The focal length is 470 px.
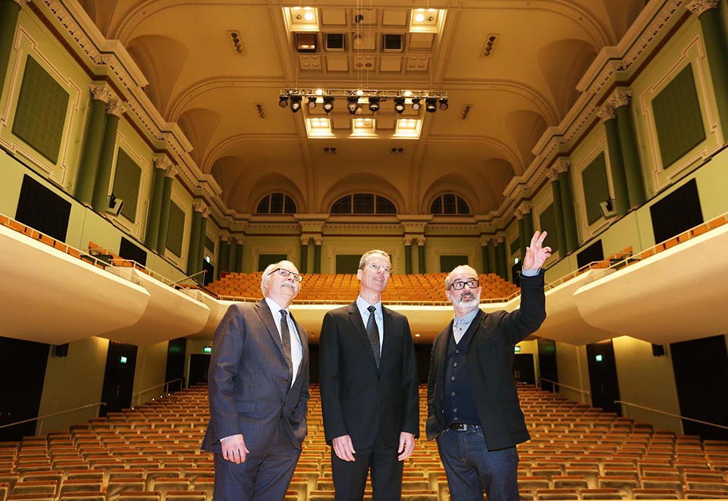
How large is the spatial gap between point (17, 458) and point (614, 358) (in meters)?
11.4

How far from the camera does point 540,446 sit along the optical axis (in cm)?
671

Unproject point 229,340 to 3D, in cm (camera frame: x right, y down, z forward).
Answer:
(-65, 43, 229)

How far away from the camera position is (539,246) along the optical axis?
6.93ft

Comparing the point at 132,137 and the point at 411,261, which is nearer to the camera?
the point at 132,137

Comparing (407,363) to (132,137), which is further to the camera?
(132,137)

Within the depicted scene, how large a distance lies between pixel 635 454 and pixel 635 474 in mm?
1951

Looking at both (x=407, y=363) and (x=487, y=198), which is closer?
(x=407, y=363)

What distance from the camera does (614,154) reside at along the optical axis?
11.2 meters

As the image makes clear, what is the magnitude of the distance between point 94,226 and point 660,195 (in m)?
12.0

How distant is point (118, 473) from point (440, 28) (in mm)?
11846

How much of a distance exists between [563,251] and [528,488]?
35.1 feet

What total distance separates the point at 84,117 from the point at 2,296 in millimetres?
6093

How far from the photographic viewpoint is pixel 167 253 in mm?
14539

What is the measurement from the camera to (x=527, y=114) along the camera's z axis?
1594cm

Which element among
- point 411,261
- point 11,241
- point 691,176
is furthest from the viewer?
point 411,261

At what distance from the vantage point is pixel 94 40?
10.3 meters

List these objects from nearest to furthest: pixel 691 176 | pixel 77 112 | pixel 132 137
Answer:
pixel 691 176 → pixel 77 112 → pixel 132 137

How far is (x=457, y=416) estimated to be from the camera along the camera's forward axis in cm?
227

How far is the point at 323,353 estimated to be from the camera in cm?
238

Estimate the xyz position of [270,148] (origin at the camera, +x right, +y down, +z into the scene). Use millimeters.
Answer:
(-3627, -3965, 18391)

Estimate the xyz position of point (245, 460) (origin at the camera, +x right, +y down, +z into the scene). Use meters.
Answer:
(-0.54, 0.96, 2.17)

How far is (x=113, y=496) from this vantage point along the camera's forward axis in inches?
166
